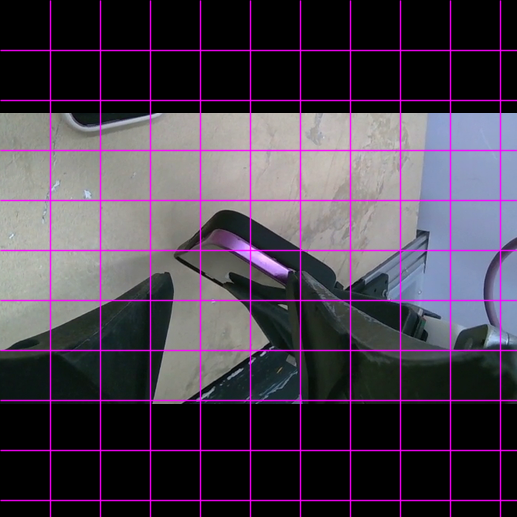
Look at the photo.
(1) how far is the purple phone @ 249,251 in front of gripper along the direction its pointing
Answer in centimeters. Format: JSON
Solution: {"result_cm": 1.1}
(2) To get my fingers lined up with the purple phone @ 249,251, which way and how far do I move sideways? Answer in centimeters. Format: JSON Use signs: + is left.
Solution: {"left_cm": -0.8}
